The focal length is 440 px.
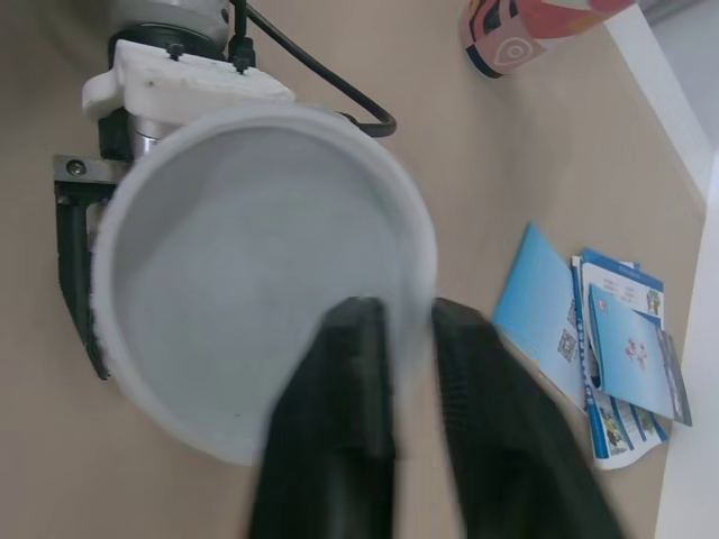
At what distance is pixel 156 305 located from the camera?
99 millimetres

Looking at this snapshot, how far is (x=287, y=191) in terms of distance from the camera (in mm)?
104

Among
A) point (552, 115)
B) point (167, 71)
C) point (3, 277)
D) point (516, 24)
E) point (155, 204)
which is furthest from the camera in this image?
point (552, 115)

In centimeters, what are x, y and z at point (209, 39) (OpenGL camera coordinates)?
(-6.7, 10.0, -18.9)

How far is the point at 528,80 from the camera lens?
1.351 feet

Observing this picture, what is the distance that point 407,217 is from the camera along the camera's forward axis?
10.2 centimetres

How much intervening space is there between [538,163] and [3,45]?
38.8 cm

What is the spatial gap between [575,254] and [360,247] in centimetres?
38.4

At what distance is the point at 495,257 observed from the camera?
357 mm

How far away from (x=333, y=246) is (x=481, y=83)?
1.058 feet

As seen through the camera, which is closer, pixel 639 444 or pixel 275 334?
pixel 275 334

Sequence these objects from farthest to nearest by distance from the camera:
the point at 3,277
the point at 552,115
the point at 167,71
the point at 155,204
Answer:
the point at 552,115 → the point at 3,277 → the point at 167,71 → the point at 155,204

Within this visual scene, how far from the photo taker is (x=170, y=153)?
0.089 m

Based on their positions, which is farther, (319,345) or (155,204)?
(155,204)

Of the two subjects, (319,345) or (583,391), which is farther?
(583,391)

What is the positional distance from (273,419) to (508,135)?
0.377 metres

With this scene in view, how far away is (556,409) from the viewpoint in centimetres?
6.6

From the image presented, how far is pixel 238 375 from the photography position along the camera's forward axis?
0.346ft

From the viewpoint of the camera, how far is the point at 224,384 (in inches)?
4.07

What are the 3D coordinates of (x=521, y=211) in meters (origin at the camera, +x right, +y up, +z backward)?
(0.140, 0.050, -0.385)

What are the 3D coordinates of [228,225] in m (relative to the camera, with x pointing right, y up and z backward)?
(-0.032, 0.011, -0.105)

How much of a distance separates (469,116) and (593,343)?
240 millimetres

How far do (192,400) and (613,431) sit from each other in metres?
0.429
